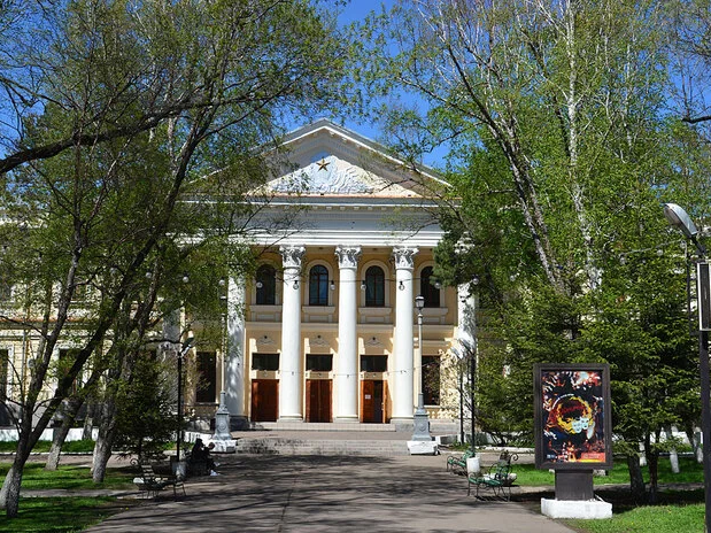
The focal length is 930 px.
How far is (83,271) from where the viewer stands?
71.7 ft

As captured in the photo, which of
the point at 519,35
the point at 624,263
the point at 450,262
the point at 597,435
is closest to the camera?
the point at 597,435

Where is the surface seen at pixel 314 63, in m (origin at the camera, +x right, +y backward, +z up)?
(-0.88, -19.77, 4.31)

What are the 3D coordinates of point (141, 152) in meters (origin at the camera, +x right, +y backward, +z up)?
(-4.38, -19.03, 2.34)

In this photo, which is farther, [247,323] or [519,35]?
[247,323]

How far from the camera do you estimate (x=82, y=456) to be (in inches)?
1337

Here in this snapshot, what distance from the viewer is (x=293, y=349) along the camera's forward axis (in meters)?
50.1

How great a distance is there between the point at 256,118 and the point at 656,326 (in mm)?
9894

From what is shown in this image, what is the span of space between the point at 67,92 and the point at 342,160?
1309 inches

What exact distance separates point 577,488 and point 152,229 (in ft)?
32.3

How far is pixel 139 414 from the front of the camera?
26.6 m

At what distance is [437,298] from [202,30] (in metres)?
37.0

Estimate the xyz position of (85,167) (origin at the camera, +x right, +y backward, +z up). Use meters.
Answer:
(-5.28, -18.14, 1.94)

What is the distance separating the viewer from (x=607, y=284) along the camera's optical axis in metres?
20.9

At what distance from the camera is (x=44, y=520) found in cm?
1686

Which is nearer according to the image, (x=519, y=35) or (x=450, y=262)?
(x=519, y=35)

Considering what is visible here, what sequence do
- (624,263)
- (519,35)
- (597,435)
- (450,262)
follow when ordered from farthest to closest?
(450,262) → (519,35) → (624,263) → (597,435)

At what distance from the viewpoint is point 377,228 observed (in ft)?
167

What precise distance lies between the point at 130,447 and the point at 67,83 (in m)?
13.7

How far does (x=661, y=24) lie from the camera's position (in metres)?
24.2

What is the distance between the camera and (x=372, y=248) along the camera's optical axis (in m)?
52.6

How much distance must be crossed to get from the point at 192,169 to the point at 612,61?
11.9m

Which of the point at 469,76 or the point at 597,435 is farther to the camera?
the point at 469,76
